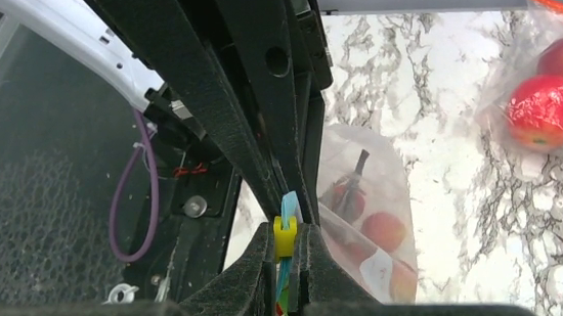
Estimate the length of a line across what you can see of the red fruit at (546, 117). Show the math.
Real span ~ 8.2 cm
Edges: (546, 75), (546, 150)
Span in the image = 150 - 75 = 75 px
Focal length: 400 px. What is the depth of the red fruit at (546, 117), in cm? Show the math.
Distance from the camera = focal length * real span / span in the image = 400 * 8.2 / 75 = 43.7 cm
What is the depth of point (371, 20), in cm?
60.3
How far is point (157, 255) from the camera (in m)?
0.498
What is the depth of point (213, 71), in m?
0.130
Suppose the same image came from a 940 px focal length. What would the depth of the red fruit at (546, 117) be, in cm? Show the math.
Distance from the camera = focal length * real span / span in the image = 940 * 8.2 / 75 = 102.8 cm
